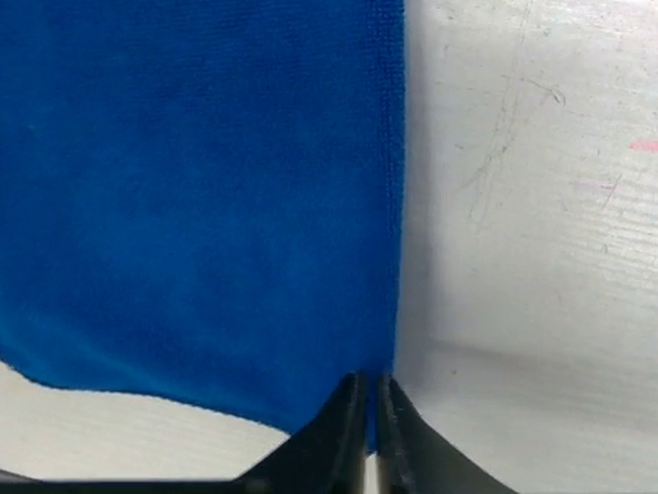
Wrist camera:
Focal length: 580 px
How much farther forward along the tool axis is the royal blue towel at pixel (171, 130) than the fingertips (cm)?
6.1
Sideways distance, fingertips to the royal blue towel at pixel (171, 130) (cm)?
left 5.5
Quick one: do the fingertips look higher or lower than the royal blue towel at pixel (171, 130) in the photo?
lower
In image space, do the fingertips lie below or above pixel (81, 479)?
above
